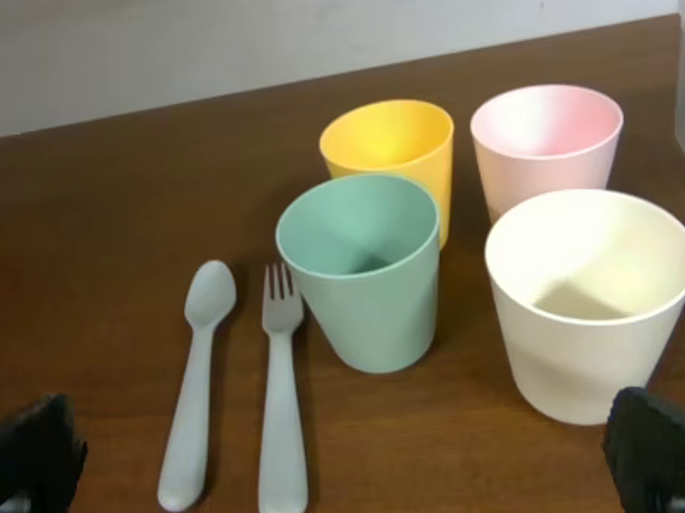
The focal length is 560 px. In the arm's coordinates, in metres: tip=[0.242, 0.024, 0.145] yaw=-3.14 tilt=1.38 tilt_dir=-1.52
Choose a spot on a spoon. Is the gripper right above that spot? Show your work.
Spoon: pixel (213, 293)
Spot straight below the gripper: below the picture
Error right in the picture: about -0.120 m
Error up in the picture: about 0.201 m
Picture right, in the arm's axes = (cos(yaw), sin(yaw)) = (cos(-3.14), sin(-3.14)) = (-1.000, -0.002)
Picture up, in the arm's axes = (-sin(yaw), cos(yaw)) = (0.002, -1.000)
Move = error right * picture right + error up * picture up = -0.120 * (-1.000, -0.002) + 0.201 * (0.002, -1.000) = (0.120, -0.201) m
Goal = tip + move = (0.242, 0.024) + (0.120, -0.201) = (0.362, -0.177) m
Distance to move = sqrt(0.120^2 + (-0.201)^2) = 0.234 m
Lined up (within 0.02 m)? 0.234 >= 0.02, so no
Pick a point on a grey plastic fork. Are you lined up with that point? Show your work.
Grey plastic fork: pixel (282, 493)
Spot straight below the gripper: below the picture
Error right in the picture: about -0.060 m
Error up in the picture: about 0.067 m
Picture right, in the arm's axes = (cos(yaw), sin(yaw)) = (cos(-3.14), sin(-3.14)) = (-1.000, -0.002)
Picture up, in the arm's axes = (-sin(yaw), cos(yaw)) = (0.002, -1.000)
Move = error right * picture right + error up * picture up = -0.060 * (-1.000, -0.002) + 0.067 * (0.002, -1.000) = (0.060, -0.067) m
Goal = tip + move = (0.242, 0.024) + (0.060, -0.067) = (0.302, -0.043) m
Distance to move = sqrt(0.060^2 + (-0.067)^2) = 0.090 m
Lined up (within 0.02 m)? 0.090 >= 0.02, so no
